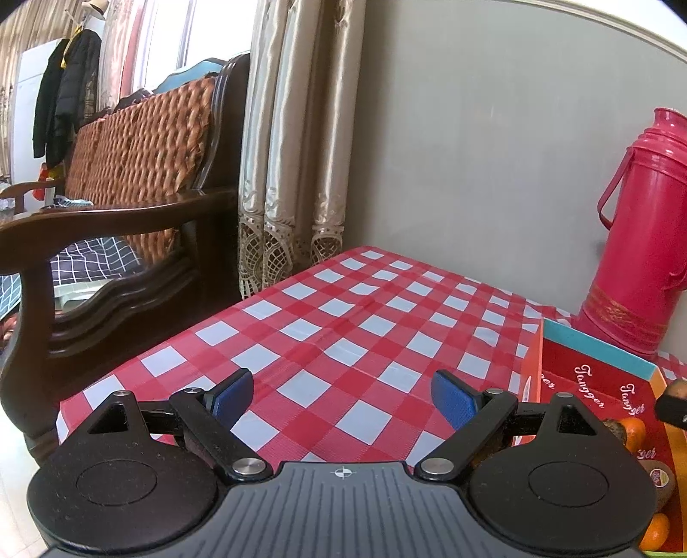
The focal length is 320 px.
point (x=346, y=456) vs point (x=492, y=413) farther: Point (x=346, y=456)
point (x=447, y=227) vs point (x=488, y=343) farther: Point (x=447, y=227)
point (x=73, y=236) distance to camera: 35.6 cm
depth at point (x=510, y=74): 38.7 cm
